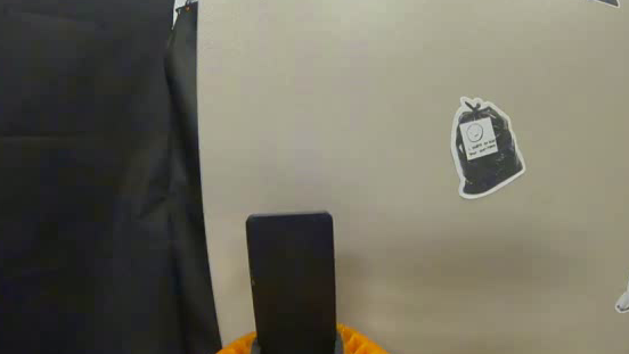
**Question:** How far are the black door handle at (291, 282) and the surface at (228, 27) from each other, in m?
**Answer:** 0.170

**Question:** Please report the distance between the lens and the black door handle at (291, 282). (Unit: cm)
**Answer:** 12.9

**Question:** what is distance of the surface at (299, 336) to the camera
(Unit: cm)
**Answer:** 12.9

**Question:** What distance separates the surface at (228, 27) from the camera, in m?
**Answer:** 0.199

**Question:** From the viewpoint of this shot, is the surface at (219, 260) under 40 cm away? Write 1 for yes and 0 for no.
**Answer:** 1

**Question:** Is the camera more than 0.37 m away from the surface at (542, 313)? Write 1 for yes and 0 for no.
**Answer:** 0

